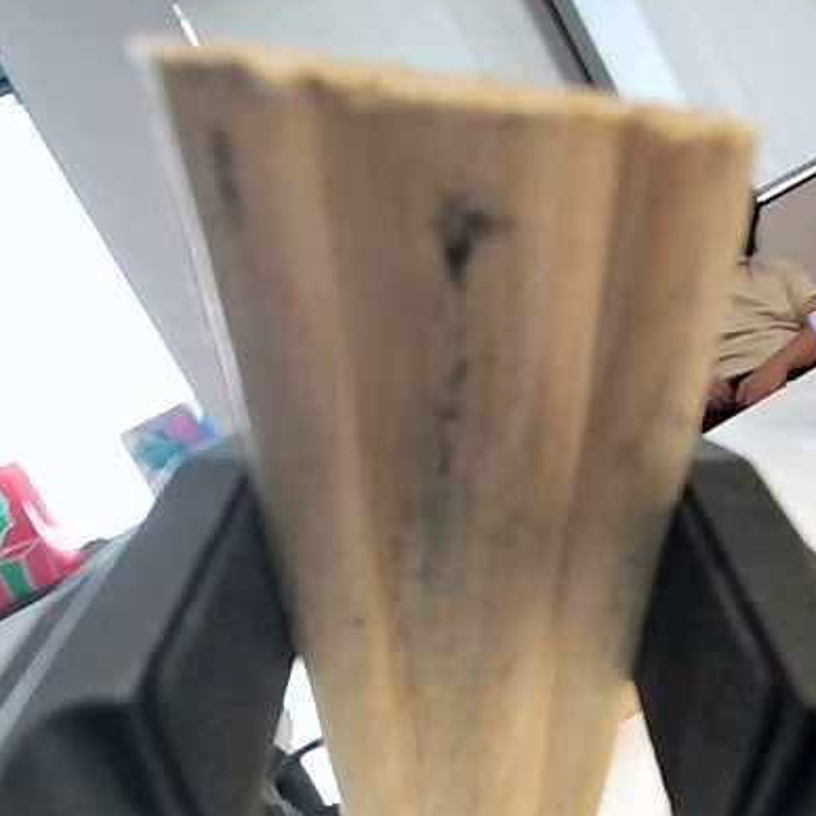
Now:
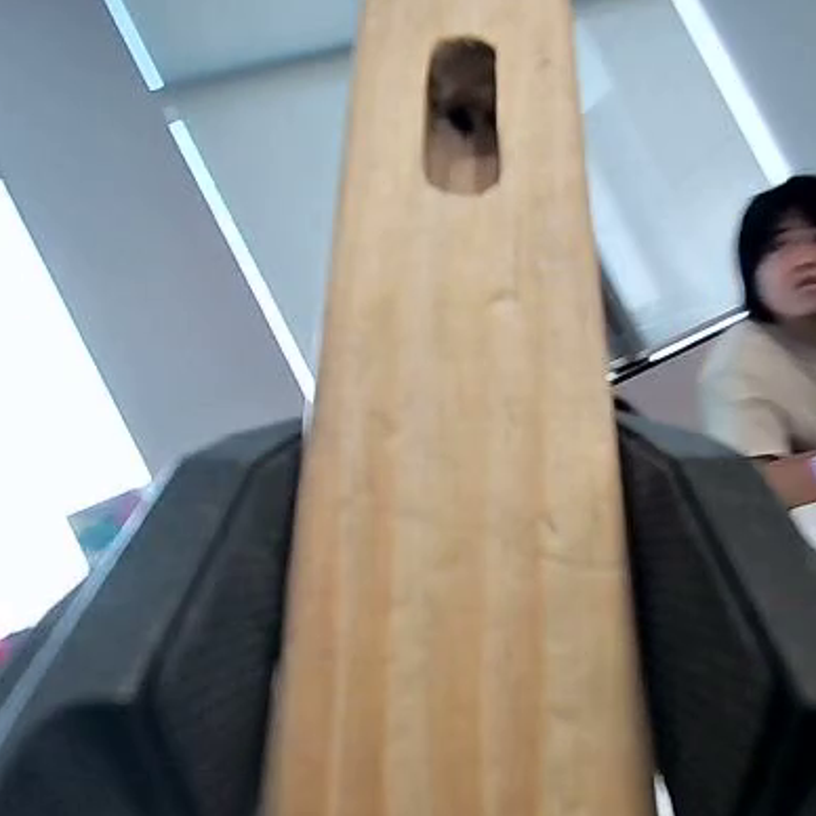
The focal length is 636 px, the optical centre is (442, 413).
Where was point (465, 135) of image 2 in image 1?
moved
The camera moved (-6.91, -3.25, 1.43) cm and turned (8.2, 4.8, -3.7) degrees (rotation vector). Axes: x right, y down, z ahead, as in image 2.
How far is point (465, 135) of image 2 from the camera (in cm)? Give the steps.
In image 1: it moved, so can't triangulate
Depth ~ 9.2 cm
